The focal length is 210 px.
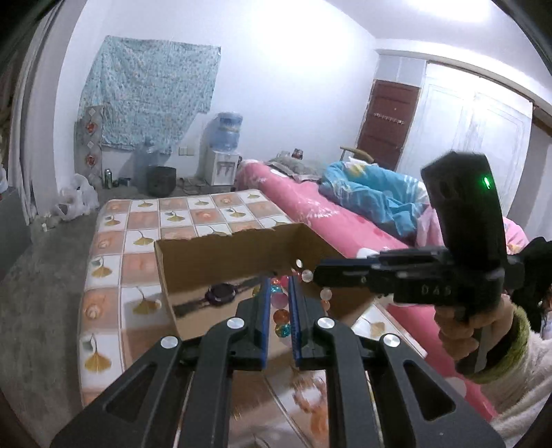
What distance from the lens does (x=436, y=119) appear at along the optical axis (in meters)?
1.81

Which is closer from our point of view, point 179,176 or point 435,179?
point 435,179

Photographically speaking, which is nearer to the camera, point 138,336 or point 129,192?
point 138,336

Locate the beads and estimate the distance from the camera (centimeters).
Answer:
[280,315], 11.9 centimeters

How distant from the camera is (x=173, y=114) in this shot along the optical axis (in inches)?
62.89

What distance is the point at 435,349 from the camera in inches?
12.50

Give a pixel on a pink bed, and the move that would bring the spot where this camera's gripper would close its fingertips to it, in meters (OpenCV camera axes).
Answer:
(331, 214), offset (0.196, -0.101, 0.608)

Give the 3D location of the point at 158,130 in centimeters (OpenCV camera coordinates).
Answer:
(-111.5, -96.3, 160.8)

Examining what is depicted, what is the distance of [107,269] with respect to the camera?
1.064 feet

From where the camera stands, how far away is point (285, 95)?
201.3 cm

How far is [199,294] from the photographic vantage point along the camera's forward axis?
35.1 cm

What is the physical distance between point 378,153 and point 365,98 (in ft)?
3.02

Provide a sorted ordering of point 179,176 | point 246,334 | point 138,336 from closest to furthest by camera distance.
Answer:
1. point 246,334
2. point 138,336
3. point 179,176

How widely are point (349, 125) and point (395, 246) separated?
2676mm

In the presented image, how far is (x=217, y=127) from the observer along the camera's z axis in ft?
5.95

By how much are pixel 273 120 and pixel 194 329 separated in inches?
90.98

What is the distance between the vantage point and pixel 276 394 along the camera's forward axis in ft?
0.76

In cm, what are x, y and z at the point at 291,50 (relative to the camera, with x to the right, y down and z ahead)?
(16.7, -204.3, 171.8)

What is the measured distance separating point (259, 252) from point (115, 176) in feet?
6.52
